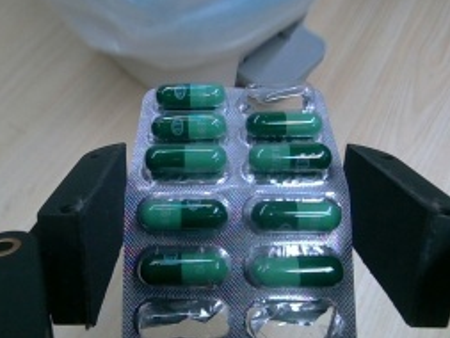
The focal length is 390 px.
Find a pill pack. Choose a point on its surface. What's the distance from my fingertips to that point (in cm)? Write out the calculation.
Where the fingertips would meet: pixel (233, 171), depth ≈ 11.4 cm
Pill pack: pixel (239, 269), depth ≈ 8.2 cm
Forward = object depth - fingertip depth = 8.2 - 11.4 = -3.2 cm
Right of the fingertips ≈ -0.1 cm
Down from the fingertips ≈ 1.9 cm
Distance = √(forward² + right² + down²) = √((-3.2)² + (-0.1)² + 1.9²) = 3.7 cm
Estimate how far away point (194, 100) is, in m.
0.102
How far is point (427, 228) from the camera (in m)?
0.067
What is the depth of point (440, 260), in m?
0.068
